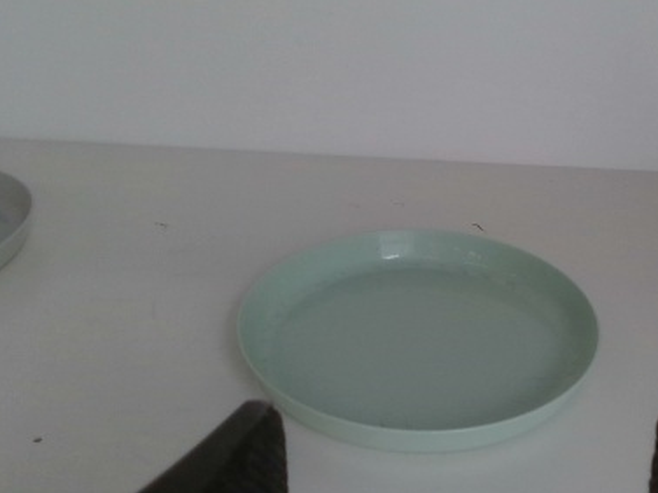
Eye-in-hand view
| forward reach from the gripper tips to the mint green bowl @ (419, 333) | 11 inches |
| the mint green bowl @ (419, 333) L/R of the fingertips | left |
